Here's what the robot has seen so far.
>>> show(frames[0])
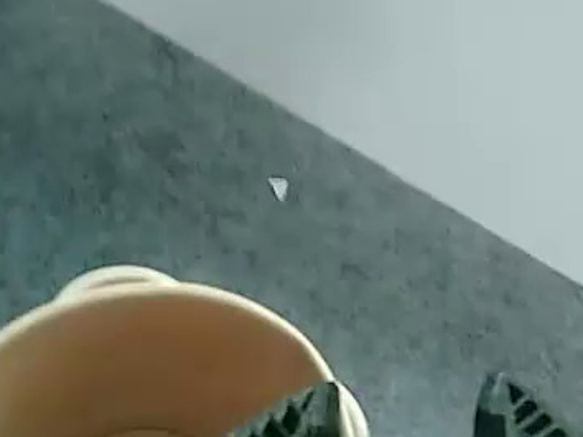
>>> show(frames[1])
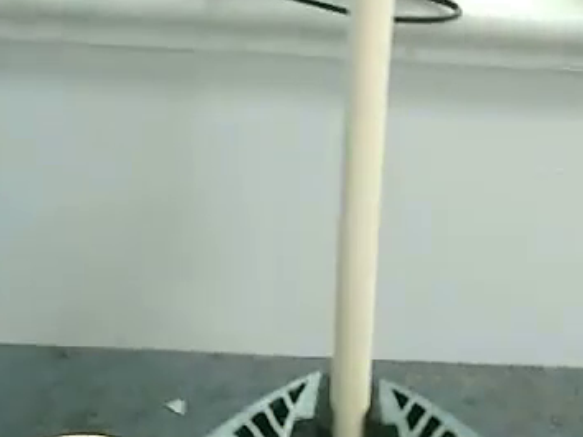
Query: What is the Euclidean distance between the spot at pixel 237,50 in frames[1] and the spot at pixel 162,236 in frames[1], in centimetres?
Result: about 14.1 centimeters
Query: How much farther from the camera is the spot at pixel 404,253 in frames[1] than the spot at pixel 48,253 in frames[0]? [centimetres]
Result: 11.0 centimeters
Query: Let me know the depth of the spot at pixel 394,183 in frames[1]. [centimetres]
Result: about 42.6 centimeters
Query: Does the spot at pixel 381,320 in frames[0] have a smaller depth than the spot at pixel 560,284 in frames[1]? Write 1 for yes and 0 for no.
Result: 1
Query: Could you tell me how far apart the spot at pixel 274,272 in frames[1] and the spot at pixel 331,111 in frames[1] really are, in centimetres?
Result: about 12.6 centimeters
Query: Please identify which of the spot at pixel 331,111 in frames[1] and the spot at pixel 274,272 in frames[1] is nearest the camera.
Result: the spot at pixel 331,111 in frames[1]
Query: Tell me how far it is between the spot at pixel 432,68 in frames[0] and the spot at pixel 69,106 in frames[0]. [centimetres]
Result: about 17.9 centimeters
